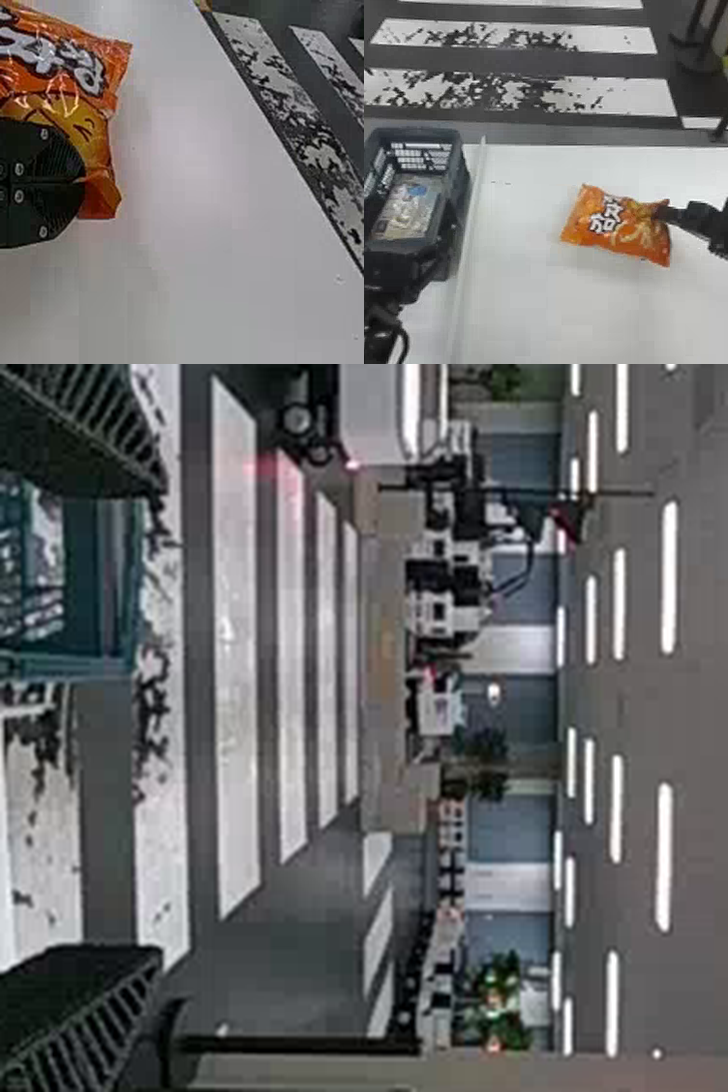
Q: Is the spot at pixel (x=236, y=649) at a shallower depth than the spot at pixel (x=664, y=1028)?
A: Yes
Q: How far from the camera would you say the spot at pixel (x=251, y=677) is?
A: 3.65m
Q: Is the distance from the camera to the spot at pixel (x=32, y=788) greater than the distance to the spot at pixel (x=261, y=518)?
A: No
